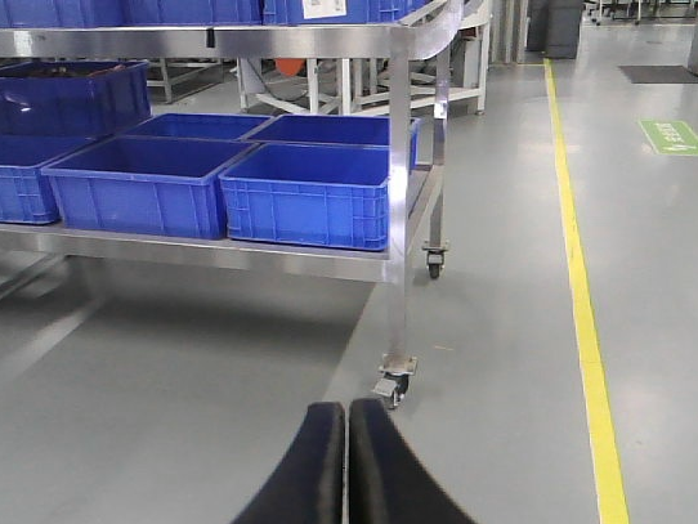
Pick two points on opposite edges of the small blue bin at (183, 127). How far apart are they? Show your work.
Physical span ~ 39.6 cm
Edges: (137, 127), (258, 127)
Span in the image = 258 - 137 = 121 px
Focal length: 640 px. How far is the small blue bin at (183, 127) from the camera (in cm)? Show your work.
Depth = focal length * physical span / span in the image = 640 * 39.6 / 121 = 209.5 cm
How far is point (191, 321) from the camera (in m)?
2.05
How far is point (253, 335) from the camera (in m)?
1.97
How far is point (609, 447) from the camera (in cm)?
144.0
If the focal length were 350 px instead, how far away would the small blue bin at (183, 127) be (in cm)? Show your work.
Depth = focal length * physical span / span in the image = 350 * 39.6 / 121 = 114.5 cm
